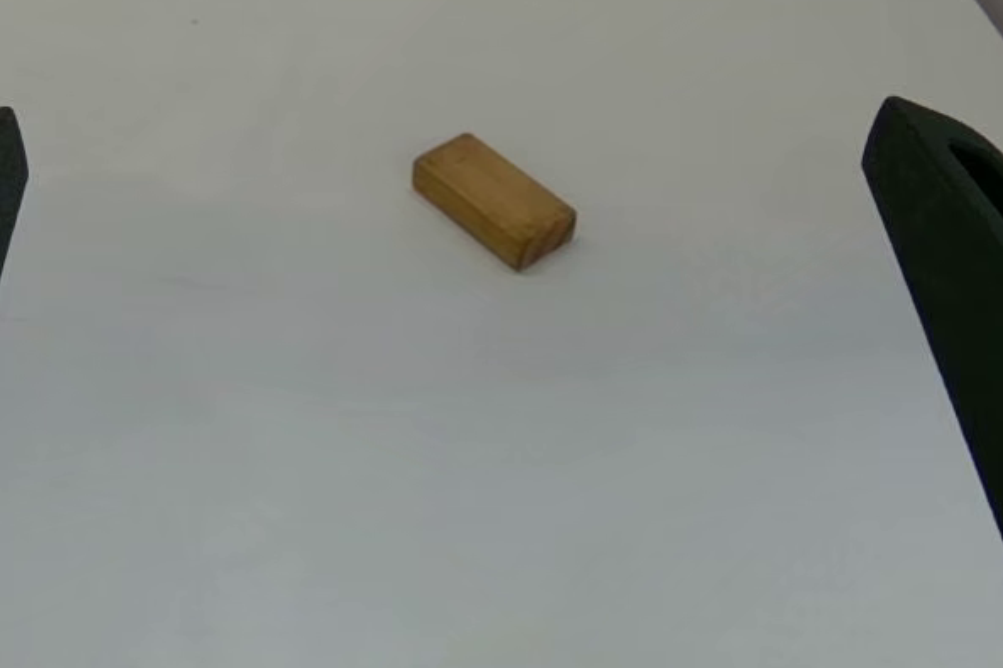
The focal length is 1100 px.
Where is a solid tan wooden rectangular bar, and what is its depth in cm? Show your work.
Pixel: (521, 222)
Opposite edges: (430, 150), (555, 248)
Apparent size = sqrt((555 - 430)^2 + (248 - 150)^2) = 159 px
Actual size ≈ 6.1 cm
Distance from the camera = focal length * actual size / apparent size = 1100 * 6.1 / 159 = 42.2 cm
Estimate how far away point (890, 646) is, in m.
0.28
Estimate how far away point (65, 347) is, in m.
0.36
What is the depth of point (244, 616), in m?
0.29
